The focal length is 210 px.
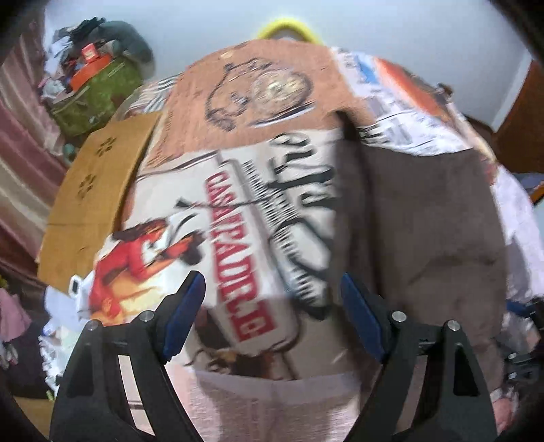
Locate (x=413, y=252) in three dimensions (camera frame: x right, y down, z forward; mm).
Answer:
(126, 30, 155)

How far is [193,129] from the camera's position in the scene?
0.348 metres

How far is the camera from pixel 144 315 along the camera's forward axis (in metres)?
0.068

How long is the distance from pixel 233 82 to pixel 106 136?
16.70 inches

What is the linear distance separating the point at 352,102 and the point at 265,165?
0.706 feet

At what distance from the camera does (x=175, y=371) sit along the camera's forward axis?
14.5 centimetres

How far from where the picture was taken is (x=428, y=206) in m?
0.170

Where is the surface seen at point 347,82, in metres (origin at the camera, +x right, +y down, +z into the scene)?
(0.163, -0.298, 0.365)

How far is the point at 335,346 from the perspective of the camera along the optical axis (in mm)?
135

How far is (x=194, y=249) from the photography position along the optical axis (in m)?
0.202

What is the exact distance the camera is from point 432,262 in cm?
15.0

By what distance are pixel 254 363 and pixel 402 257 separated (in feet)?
0.502

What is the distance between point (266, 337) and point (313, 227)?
0.105m

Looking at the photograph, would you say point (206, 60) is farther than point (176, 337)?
Yes

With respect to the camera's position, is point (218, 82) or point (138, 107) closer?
point (218, 82)

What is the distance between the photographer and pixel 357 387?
0.111m

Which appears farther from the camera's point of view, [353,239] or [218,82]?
[218,82]
